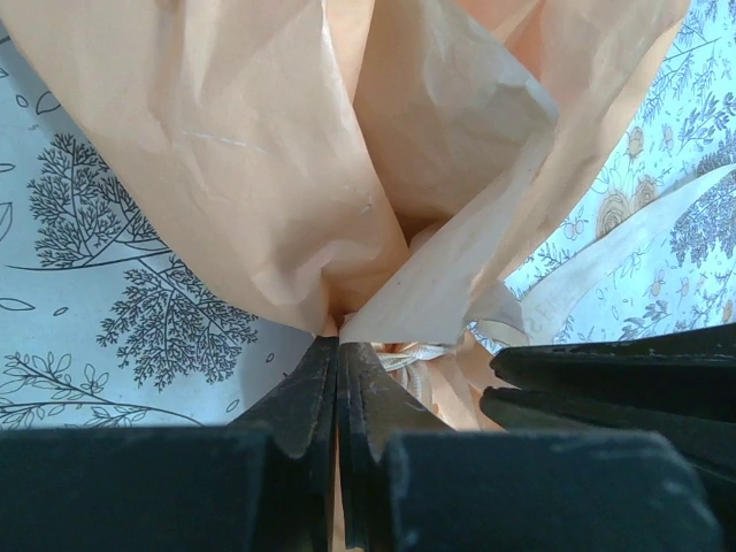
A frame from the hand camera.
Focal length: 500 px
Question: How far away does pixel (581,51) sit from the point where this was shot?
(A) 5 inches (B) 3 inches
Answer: A

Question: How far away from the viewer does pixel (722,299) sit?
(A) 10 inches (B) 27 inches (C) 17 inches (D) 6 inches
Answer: C

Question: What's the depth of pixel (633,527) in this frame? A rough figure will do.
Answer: 1 inch

